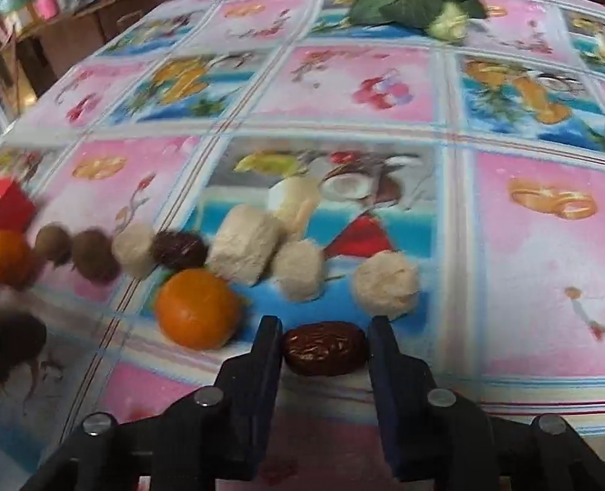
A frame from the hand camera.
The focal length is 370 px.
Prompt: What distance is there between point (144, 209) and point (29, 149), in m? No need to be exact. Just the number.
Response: 0.20

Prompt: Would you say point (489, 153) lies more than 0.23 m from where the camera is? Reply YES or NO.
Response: NO

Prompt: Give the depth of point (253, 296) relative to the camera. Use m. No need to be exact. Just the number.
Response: 0.15

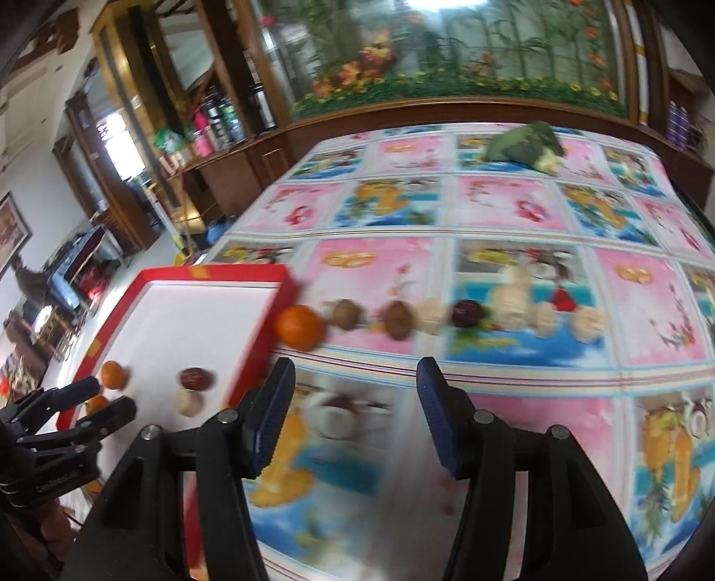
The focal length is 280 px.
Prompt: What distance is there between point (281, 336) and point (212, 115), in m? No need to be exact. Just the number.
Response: 1.80

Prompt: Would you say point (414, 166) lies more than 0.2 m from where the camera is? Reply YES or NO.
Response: YES

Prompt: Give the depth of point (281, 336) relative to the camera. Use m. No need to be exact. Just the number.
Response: 0.19

